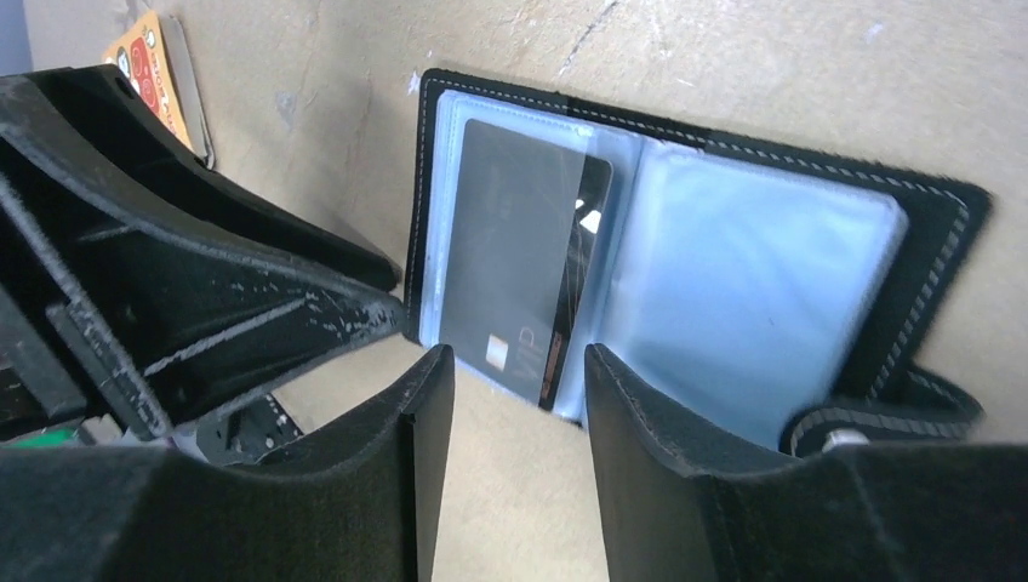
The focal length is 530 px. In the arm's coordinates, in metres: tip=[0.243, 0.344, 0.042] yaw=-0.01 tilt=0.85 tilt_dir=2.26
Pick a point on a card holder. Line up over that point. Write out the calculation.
Card holder: pixel (904, 217)
Spot straight below the gripper: (561, 331)
Gap right in the image: about 0.084 m
Gap up in the image: about 0.043 m
Image right, in the arm's axes = (cos(yaw), sin(yaw)) = (cos(-0.01), sin(-0.01)) = (1.000, -0.010)
Image up, in the arm's axes = (-sin(yaw), cos(yaw)) = (0.010, 1.000)
Move = gap right * image right + gap up * image up = 0.084 * (1.000, -0.010) + 0.043 * (0.010, 1.000) = (0.084, 0.042) m
New position = tip + move = (0.243, 0.344) + (0.084, 0.042) = (0.327, 0.386) m
Distance to move = sqrt(0.084^2 + 0.042^2) = 0.094 m
Already lined up (within 0.02 m)? 0.094 >= 0.02, so no
